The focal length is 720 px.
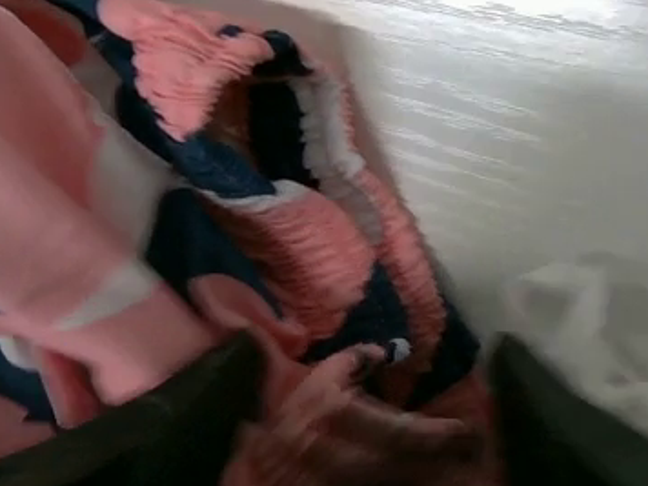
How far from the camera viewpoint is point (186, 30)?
127mm

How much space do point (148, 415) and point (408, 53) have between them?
0.286 feet

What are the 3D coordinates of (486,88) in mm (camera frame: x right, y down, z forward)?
(32, -30, 138)

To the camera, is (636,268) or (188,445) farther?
(636,268)

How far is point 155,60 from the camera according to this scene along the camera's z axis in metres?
0.127

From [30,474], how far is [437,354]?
0.090m

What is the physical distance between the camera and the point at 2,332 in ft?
0.411

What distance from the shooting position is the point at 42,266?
12.0 cm

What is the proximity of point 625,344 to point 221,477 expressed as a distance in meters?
0.082

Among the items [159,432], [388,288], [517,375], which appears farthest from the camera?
[388,288]

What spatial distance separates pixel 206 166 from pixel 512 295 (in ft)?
0.224

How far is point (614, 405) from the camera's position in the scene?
14.0 centimetres

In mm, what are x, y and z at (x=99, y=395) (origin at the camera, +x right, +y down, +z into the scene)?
(-39, 27, 130)

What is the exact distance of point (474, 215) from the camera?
0.485 feet

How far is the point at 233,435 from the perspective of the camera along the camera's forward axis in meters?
0.130

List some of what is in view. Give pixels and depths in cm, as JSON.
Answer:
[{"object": "bunched elastic waistband", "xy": [317, 248], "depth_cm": 13.8}, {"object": "small white label", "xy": [621, 341], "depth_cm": 13.8}]

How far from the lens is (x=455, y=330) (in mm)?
153

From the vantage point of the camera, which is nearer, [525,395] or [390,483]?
[525,395]
